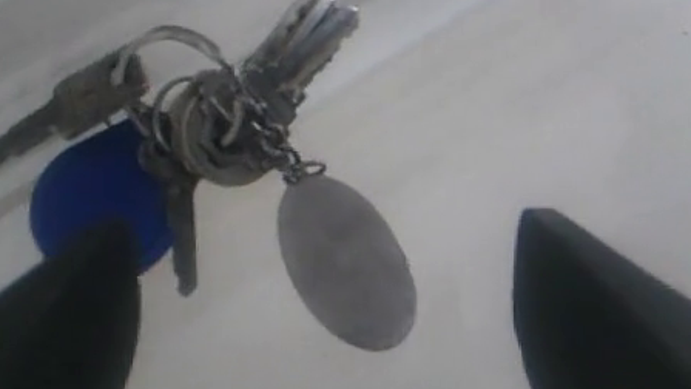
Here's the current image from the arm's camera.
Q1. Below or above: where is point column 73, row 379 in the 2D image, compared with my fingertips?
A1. Below

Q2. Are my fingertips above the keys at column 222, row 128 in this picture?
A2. No

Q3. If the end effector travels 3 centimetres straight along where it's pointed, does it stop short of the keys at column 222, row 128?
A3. Yes

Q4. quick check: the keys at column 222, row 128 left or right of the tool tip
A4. Left

